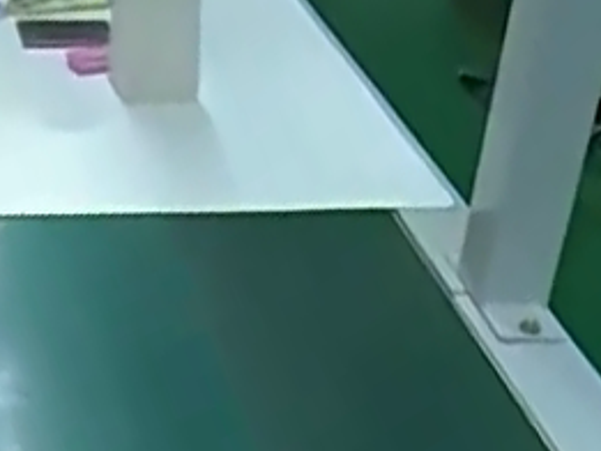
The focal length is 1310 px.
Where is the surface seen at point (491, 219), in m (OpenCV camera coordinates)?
(0.105, -0.003, 0.723)

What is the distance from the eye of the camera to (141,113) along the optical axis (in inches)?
36.24

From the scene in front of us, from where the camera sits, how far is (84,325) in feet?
2.62

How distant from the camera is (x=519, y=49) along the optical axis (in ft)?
2.21

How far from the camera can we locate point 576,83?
65.6cm

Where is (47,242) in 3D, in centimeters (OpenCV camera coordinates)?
(-14.3, 1.0, 73.6)

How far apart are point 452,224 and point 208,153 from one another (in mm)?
402

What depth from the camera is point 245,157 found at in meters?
1.16

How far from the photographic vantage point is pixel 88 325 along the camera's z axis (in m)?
0.78

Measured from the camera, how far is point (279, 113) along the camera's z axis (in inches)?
44.68

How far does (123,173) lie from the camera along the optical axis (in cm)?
101.8

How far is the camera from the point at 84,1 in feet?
3.48

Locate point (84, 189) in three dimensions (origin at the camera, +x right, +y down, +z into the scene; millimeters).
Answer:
(-169, -27, 1023)
